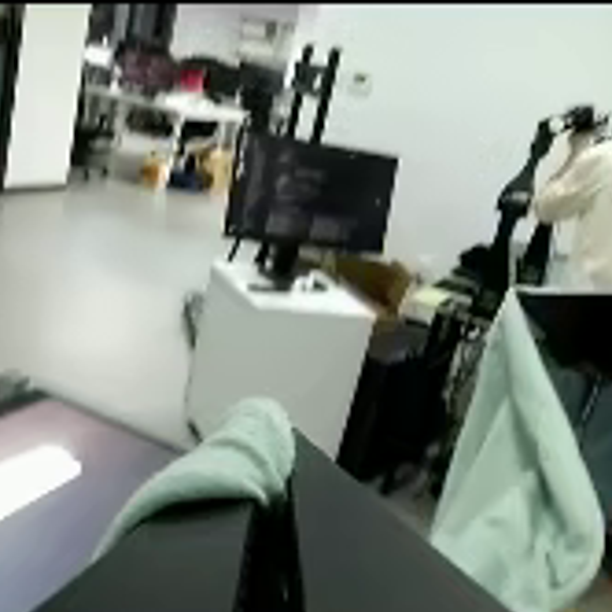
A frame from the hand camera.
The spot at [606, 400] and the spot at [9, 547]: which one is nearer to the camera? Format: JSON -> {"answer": "spot at [9, 547]"}
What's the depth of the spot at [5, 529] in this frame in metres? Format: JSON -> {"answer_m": 1.20}
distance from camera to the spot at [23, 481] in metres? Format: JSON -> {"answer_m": 1.33}
